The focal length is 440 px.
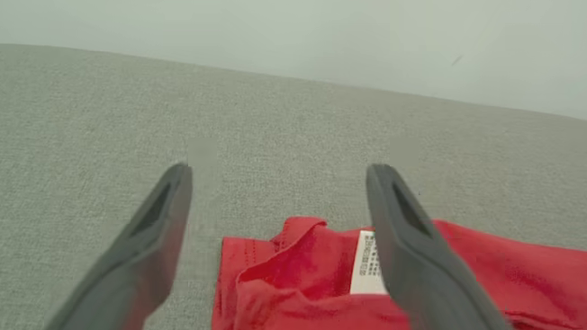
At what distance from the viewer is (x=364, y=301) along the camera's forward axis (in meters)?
0.204

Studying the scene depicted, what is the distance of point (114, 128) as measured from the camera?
0.315 meters

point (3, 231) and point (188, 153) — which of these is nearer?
point (3, 231)

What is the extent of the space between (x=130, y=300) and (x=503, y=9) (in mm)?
672

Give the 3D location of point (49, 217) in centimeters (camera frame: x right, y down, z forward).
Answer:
(-13.7, 2.9, 24.1)

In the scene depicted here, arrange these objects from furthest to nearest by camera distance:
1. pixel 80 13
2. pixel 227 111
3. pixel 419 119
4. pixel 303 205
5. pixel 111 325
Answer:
pixel 80 13
pixel 419 119
pixel 227 111
pixel 303 205
pixel 111 325

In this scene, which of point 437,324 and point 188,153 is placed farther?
point 188,153

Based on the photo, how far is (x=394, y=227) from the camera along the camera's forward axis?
0.271 feet

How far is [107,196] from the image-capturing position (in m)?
0.260

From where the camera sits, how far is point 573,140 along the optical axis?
0.450 metres

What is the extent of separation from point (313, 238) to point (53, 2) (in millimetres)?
517

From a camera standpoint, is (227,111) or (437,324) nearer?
(437,324)

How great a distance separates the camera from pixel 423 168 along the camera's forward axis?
345 mm

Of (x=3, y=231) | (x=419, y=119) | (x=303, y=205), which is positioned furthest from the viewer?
(x=419, y=119)

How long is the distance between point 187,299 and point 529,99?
2.185 ft

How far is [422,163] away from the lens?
351 millimetres

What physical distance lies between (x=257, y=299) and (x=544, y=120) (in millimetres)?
420

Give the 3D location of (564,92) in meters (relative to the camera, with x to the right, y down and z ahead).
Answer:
(0.428, -0.116, 0.701)

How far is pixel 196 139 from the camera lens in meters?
0.320

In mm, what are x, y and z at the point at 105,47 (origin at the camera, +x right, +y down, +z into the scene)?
(-259, -162, 579)

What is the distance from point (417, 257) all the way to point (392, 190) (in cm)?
1.9

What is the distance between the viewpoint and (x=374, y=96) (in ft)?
1.456

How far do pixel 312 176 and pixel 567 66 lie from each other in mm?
570
